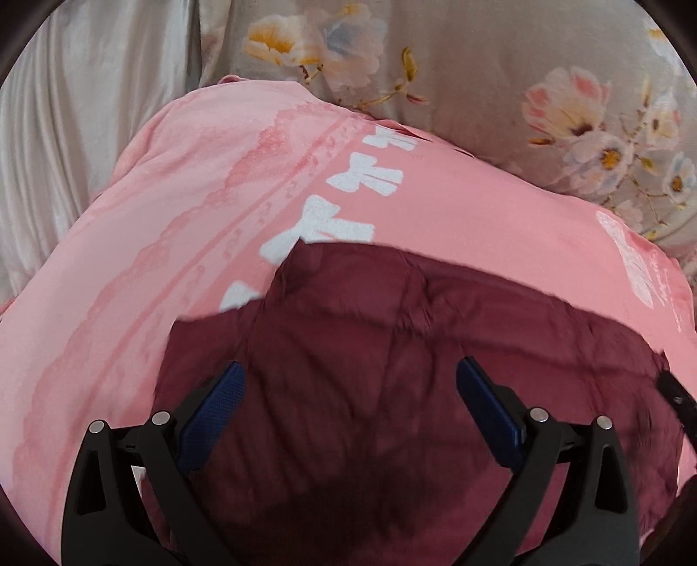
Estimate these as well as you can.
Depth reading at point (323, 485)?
10.6 centimeters.
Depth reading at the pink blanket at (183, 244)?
23.2 centimeters.
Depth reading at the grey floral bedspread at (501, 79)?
30.3 centimeters.
